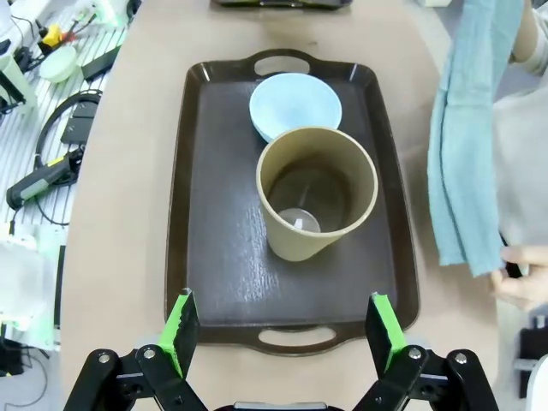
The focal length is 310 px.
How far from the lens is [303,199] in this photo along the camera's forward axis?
0.352 m

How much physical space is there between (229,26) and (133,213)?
37.0 cm

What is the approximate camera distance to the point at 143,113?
1.380 feet

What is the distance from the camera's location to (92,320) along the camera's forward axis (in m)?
0.323

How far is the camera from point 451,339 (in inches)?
13.10

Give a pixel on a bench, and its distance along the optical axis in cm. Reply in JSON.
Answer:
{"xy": [111, 188], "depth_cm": 38.0}

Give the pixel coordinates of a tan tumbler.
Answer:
(317, 193)

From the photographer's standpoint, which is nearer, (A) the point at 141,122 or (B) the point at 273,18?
(A) the point at 141,122

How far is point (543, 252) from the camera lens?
240 millimetres

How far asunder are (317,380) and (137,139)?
39.3cm

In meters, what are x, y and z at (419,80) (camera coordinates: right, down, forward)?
(0.244, -0.230, 0.467)

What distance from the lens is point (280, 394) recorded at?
1.010ft

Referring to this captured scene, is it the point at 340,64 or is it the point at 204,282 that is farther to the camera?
the point at 340,64

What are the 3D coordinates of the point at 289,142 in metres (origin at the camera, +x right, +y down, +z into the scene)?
(0.009, -0.054, 0.236)

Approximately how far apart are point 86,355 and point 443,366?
0.391 meters

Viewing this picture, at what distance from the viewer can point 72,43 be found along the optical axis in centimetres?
66.2

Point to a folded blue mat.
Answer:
(471,145)

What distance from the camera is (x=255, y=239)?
0.361 metres

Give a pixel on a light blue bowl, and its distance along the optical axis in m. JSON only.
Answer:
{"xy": [295, 103], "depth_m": 0.370}

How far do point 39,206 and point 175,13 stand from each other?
1.574 ft

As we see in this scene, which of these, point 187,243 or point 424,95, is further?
point 424,95
